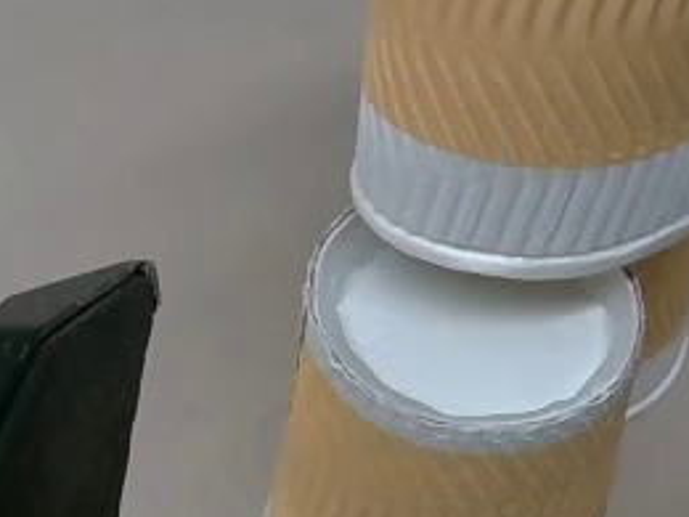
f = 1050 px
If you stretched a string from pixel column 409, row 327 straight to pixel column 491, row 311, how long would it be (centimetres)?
1.3 centimetres.
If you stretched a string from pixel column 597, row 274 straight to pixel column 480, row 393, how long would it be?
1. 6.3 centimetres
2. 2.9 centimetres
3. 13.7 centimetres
2.
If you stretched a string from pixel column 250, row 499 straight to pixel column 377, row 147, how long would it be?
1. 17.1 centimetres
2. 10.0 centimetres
2.
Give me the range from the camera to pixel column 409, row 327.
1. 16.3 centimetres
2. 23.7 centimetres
1.
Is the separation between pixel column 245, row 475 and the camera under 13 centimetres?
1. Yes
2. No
2.
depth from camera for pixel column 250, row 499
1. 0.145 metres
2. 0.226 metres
2.
